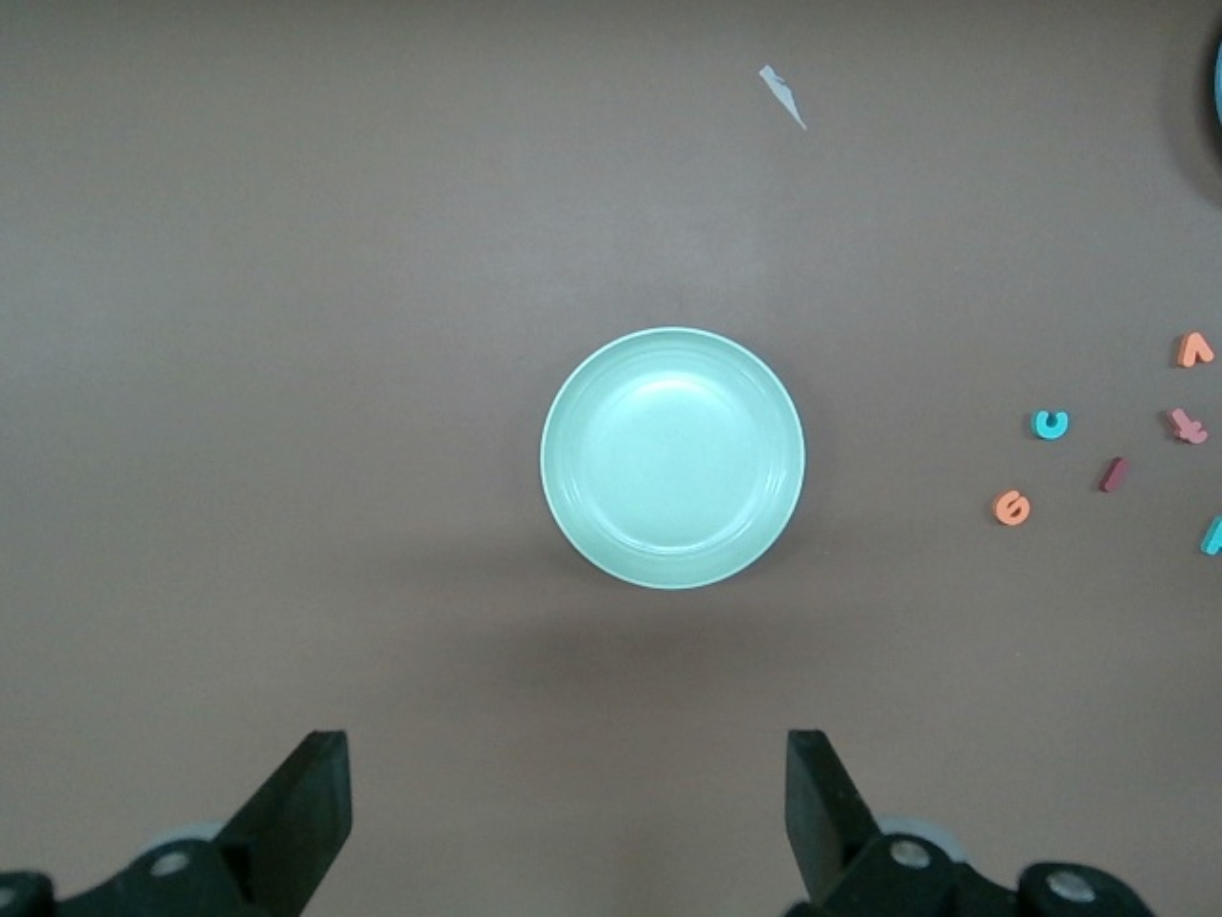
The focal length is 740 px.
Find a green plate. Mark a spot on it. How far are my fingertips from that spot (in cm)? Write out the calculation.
Where the fingertips would meet: pixel (570, 746), depth ≈ 16.4 cm
Green plate: pixel (674, 461), depth ≈ 57.0 cm
Ahead = object depth − fingertip depth = 57.0 − 16.4 = 40.6 cm
Right of the fingertips ≈ 5.5 cm
Down from the fingertips ≈ -6.6 cm
Total distance = √(ahead² + right² + down²) = √(40.6² + 5.5² + (-6.6)²) = 41.5 cm
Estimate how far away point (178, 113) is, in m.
0.554
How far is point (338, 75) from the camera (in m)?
0.549
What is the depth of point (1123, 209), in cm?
55.1
